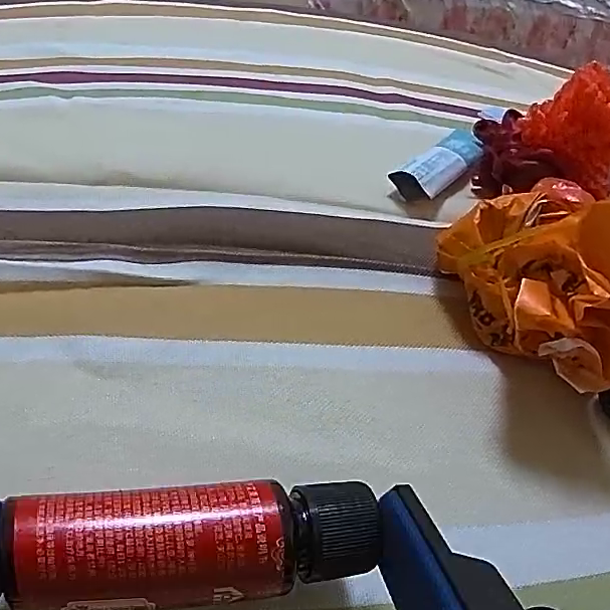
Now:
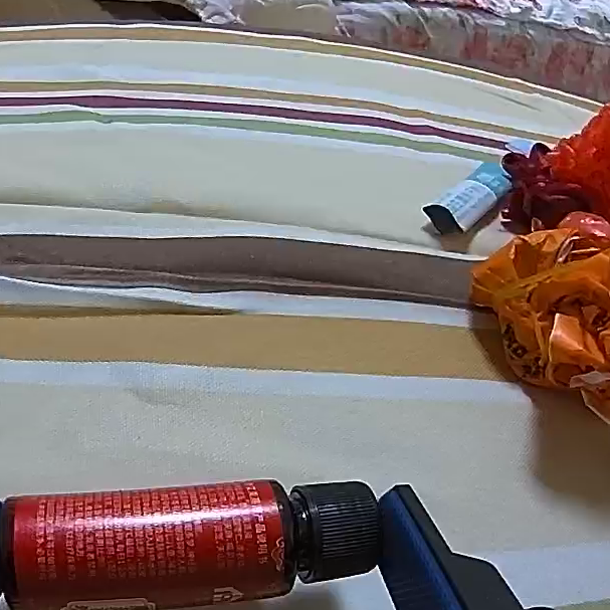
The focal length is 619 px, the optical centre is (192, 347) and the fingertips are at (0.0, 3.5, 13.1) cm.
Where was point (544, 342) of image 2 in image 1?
[511, 308]
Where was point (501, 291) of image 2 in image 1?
[466, 257]
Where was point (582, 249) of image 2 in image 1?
[551, 213]
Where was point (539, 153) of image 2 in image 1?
[510, 119]
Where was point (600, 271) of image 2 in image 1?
[569, 234]
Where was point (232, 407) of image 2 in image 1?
[183, 380]
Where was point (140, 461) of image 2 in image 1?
[88, 436]
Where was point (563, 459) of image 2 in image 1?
[531, 430]
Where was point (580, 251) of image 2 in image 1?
[549, 215]
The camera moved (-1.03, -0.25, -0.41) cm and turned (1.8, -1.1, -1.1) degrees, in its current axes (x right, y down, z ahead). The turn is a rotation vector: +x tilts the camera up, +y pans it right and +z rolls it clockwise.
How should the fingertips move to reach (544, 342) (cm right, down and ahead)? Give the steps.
In image 1: (511, 308)
Lens distortion: too large to triangulate
Depth by eye ≈ 16.7 cm
Right of the camera ≈ 10.7 cm
Down from the camera ≈ -0.2 cm
From the fingertips = (right, down, depth) − fingertips = (10.7, -0.2, 16.7) − (0.0, 3.5, 13.1) = (10.7, -3.7, 3.6) cm
Between the fingers? no
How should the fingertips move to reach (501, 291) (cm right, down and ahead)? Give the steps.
In image 1: (466, 257)
Lens distortion: too large to triangulate
Depth by eye ≈ 17.8 cm
Right of the camera ≈ 9.8 cm
Down from the camera ≈ -1.8 cm
From the fingertips = (right, down, depth) − fingertips = (9.8, -1.8, 17.8) − (0.0, 3.5, 13.1) = (9.8, -5.3, 4.7) cm
Between the fingers? no
